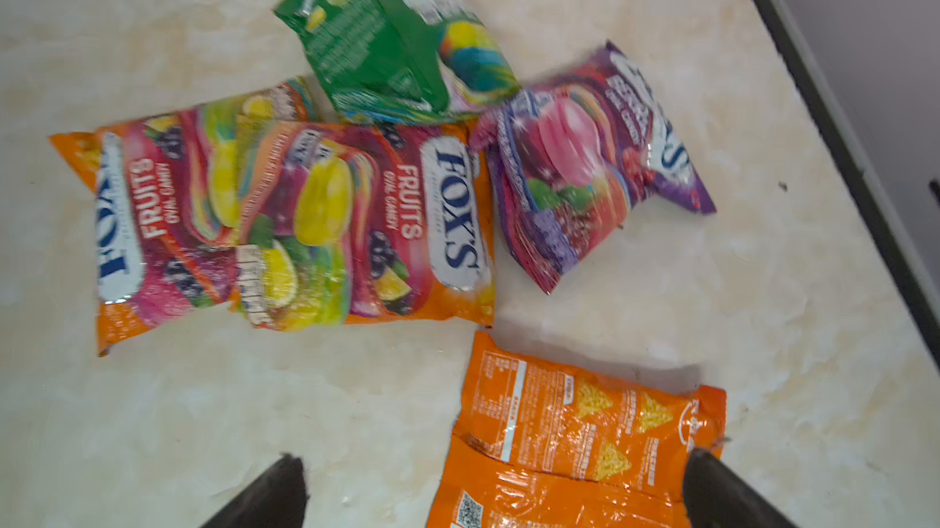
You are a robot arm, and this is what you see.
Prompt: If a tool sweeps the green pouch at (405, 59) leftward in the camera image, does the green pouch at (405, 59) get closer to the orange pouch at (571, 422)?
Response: no

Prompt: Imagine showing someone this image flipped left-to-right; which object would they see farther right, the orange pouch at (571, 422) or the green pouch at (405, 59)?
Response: the green pouch

